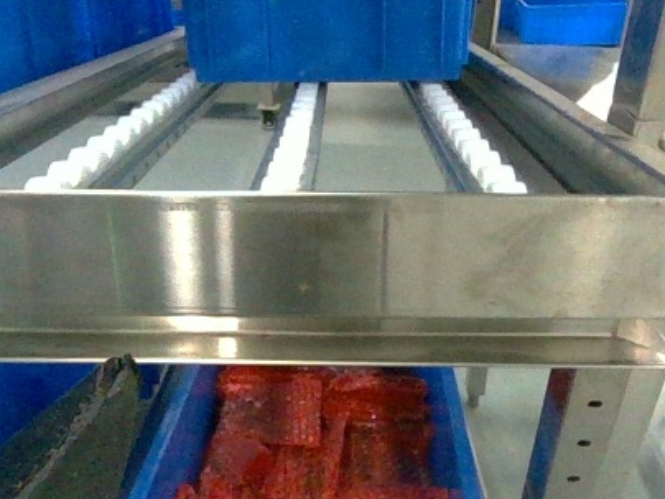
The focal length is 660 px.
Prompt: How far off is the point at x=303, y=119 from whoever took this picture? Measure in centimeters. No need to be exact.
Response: From where the picture was taken, the point at x=303, y=119 is about 59 cm away.

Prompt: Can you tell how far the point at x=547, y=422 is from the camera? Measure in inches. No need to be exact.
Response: In this image, the depth of the point at x=547, y=422 is roughly 24 in.

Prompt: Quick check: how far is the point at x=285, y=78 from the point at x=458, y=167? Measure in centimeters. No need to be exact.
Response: The real-world distance between the point at x=285, y=78 and the point at x=458, y=167 is approximately 33 cm.

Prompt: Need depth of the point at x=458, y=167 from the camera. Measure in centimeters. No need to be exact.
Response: Looking through the camera, the point at x=458, y=167 is about 51 cm away.

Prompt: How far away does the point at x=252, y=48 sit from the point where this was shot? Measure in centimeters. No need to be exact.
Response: The point at x=252, y=48 lies at roughly 76 cm from the camera.

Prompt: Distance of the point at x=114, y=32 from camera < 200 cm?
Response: yes

